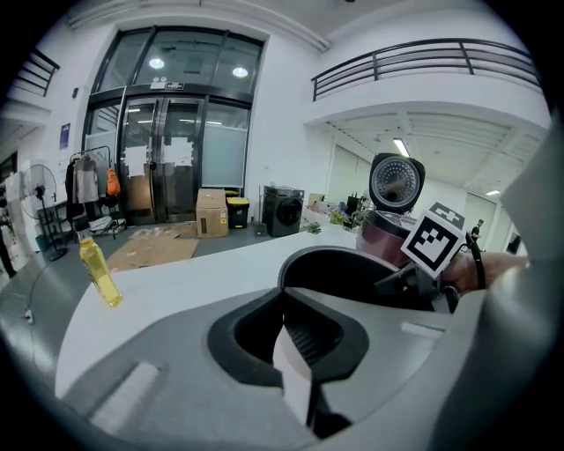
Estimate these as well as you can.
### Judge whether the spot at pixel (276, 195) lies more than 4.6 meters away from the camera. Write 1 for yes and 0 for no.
0

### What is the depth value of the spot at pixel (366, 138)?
3.11 meters.

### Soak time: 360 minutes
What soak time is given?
The soak time given is 360 minutes.

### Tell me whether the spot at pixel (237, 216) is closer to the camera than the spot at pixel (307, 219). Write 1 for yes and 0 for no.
1

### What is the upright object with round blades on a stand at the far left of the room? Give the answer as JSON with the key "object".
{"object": "fan"}

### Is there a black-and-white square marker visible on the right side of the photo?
Yes, there is.

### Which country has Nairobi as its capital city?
Nairobi is the capital city of Kenya.

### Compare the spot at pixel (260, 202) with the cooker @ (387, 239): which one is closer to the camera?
The cooker @ (387, 239).

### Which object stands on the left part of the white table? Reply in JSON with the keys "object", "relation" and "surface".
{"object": "bottle of yellow liquid", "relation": "on", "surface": "white table"}

